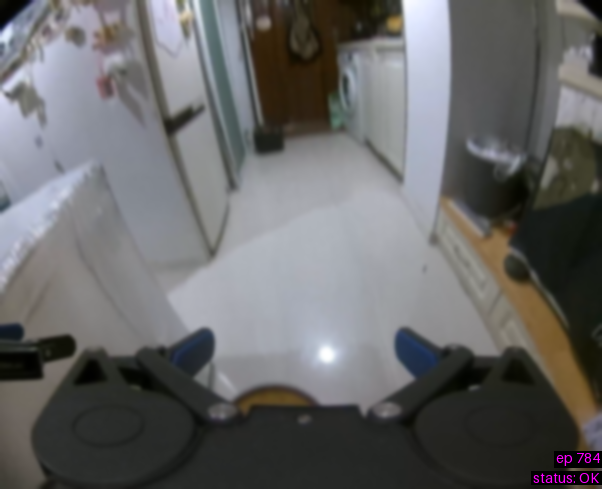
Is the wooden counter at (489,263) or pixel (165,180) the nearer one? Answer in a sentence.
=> In the comparison between the wooden counter at (489,263) and pixel (165,180), the closer to the camera is the wooden counter at (489,263).
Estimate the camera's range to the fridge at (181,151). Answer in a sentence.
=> From the lens, the fridge at (181,151) is about 99.6 cm away.
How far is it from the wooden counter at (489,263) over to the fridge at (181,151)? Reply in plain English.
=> Straight-line distance, the wooden counter at (489,263) to the fridge at (181,151): 123.5 cm.
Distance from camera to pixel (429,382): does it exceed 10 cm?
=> No.
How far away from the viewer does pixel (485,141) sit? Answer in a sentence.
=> In this image, the depth of pixel (485,141) is roughly 85.0 cm.
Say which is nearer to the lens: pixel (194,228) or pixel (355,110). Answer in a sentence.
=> Comparing pixel (194,228) with pixel (355,110), the nearer to the camera is pixel (194,228).
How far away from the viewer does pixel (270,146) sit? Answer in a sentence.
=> The camera is separated from pixel (270,146) by 232.0 cm.
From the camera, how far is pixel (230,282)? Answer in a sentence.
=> The depth at pixel (230,282) is 122.0 cm.
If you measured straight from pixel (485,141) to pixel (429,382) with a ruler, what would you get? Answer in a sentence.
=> The actual distance between pixel (485,141) and pixel (429,382) is close to 113.2 cm.
